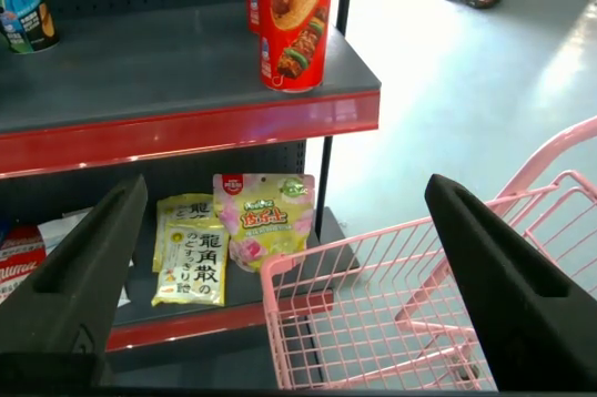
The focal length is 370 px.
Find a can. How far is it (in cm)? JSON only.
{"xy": [293, 18], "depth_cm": 31.1}
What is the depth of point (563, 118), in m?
1.908
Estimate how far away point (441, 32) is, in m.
2.588
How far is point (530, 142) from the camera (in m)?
1.789
